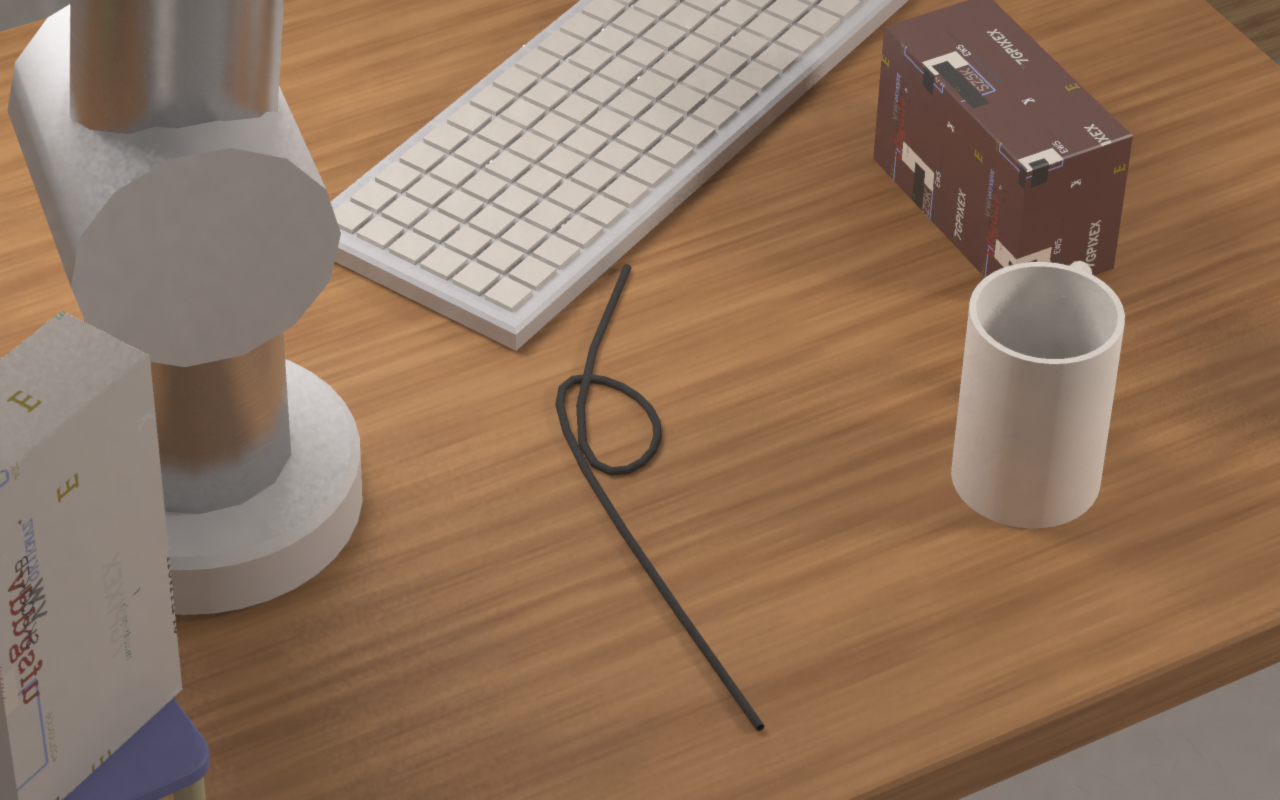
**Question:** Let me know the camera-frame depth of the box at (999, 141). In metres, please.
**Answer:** 1.64 metres from the camera.

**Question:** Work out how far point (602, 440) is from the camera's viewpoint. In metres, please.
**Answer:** Estimated at 1.61 metres.

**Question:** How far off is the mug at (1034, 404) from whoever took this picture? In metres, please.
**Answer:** I'd say 1.52 metres.

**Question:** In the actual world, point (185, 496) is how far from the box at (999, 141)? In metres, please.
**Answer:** About 0.42 metres, straight-line.

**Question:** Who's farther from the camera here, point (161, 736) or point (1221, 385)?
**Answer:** Point (1221, 385) is more distant.

